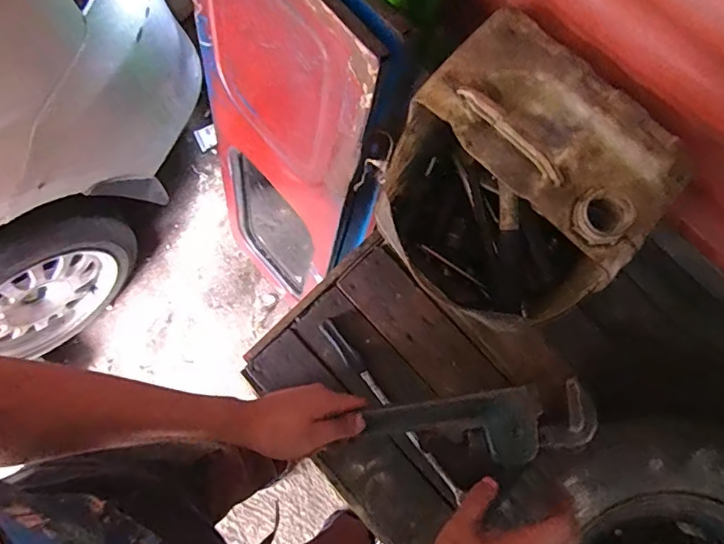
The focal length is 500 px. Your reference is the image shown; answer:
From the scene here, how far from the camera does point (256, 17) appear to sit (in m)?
0.659

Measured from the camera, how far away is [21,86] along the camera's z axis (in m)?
0.874

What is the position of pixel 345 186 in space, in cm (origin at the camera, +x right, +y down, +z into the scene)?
(-2.3, -11.9, 70.6)

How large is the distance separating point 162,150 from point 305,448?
1.019 m

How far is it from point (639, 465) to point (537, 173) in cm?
39.0

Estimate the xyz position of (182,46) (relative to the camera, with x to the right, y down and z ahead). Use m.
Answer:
(-0.408, -0.512, 1.163)

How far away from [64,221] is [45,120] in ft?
0.875

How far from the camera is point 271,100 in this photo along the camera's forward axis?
2.552 ft

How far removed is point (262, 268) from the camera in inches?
55.69

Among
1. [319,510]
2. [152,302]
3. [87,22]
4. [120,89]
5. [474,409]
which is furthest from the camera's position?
[152,302]

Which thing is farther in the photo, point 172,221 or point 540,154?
point 172,221

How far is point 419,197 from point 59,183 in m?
0.786

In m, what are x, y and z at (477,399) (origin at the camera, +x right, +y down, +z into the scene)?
(0.112, 0.124, 0.477)

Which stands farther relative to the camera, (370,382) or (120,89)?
(120,89)

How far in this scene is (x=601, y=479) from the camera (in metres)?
0.606

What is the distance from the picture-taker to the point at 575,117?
52.0cm

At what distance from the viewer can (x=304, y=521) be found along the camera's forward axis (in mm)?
1346

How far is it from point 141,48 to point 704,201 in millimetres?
1030

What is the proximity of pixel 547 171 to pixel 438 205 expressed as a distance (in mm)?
247

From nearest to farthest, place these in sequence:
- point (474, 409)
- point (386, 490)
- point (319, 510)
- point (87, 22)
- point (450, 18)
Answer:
point (474, 409)
point (450, 18)
point (386, 490)
point (87, 22)
point (319, 510)

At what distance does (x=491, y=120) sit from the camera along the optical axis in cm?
51.1

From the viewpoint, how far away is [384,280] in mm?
799

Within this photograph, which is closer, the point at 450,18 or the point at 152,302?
the point at 450,18
